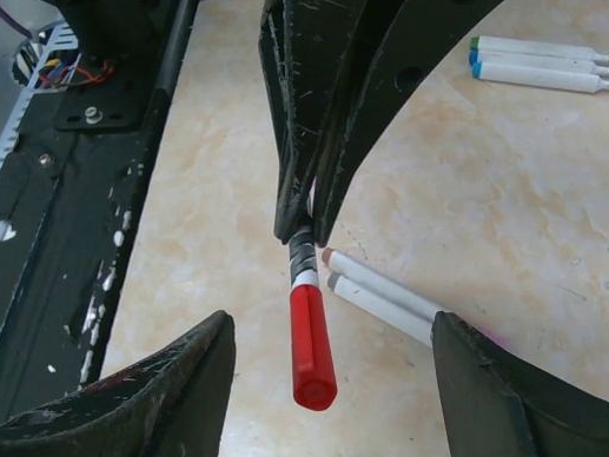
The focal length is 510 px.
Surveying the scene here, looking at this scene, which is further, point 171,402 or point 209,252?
point 209,252

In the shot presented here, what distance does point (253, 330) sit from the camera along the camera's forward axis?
0.31 meters

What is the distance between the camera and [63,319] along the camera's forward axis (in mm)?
338

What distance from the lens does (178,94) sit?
0.44 metres

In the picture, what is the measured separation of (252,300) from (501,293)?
0.504ft

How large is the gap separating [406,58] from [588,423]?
10.1cm

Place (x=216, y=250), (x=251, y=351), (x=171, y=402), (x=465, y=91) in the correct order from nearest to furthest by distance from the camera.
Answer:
(x=171, y=402)
(x=251, y=351)
(x=216, y=250)
(x=465, y=91)

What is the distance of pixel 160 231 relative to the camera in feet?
1.20

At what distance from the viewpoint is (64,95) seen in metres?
0.45

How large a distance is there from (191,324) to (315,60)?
0.22 m

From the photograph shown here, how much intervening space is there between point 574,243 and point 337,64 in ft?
0.78

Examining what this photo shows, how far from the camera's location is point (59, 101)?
0.45 metres

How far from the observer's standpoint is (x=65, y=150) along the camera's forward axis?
417mm

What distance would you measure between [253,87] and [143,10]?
0.12 m

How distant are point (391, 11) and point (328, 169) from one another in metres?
0.06

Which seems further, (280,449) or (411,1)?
(280,449)

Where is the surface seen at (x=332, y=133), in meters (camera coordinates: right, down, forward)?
(0.009, -0.030, 0.161)

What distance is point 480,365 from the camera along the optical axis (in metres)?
0.10

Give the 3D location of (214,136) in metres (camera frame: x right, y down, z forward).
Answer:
(-0.068, -0.071, 0.407)

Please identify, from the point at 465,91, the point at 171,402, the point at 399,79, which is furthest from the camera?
the point at 465,91

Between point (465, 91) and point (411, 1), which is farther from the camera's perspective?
point (465, 91)

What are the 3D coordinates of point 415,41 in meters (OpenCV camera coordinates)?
(0.029, -0.048, 0.130)

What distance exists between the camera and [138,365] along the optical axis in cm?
10.4
